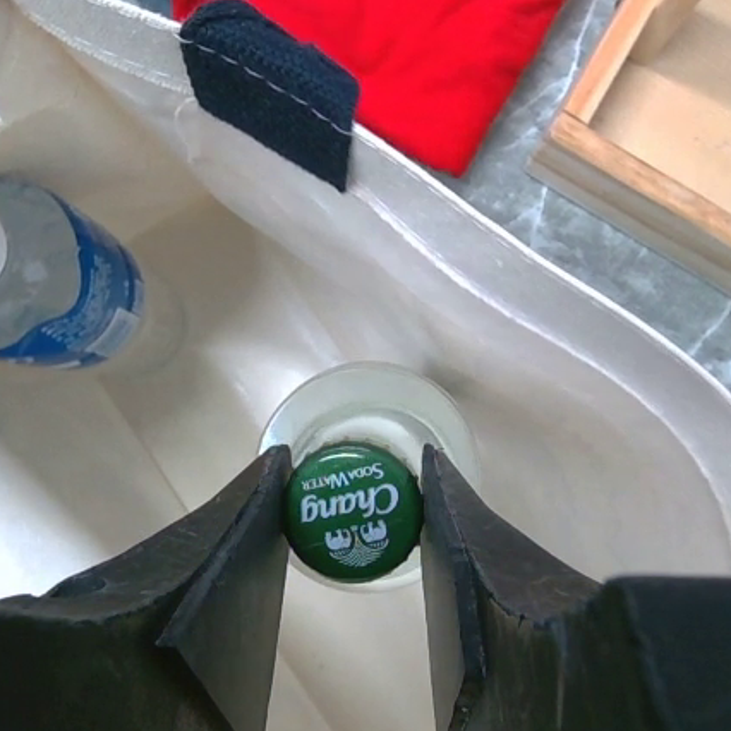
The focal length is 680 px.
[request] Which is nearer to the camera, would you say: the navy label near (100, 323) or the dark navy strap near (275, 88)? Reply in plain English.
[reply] For the navy label near (100, 323) versus the dark navy strap near (275, 88), closer to the camera is the dark navy strap.
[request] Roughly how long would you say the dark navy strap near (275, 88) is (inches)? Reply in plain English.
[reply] The physical length of the dark navy strap near (275, 88) comes to roughly 1.5 in.
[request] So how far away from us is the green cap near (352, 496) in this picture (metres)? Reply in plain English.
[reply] The estimated depth of the green cap near (352, 496) from the camera is 0.116 m.
